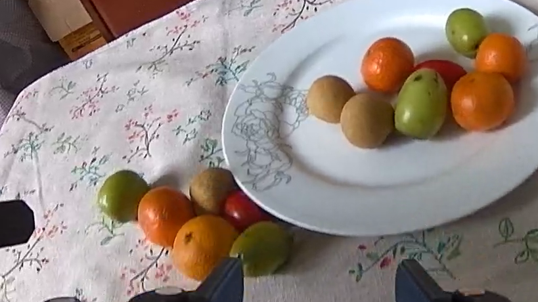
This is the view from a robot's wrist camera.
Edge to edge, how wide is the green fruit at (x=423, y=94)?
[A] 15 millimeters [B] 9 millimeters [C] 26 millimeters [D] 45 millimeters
C
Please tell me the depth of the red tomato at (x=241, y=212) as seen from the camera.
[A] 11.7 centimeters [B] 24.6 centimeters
B
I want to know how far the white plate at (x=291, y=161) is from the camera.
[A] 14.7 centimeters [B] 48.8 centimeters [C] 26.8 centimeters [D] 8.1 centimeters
C
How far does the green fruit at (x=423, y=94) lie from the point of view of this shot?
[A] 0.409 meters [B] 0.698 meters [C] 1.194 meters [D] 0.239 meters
D
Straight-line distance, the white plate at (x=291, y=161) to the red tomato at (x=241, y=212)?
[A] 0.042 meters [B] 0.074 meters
A
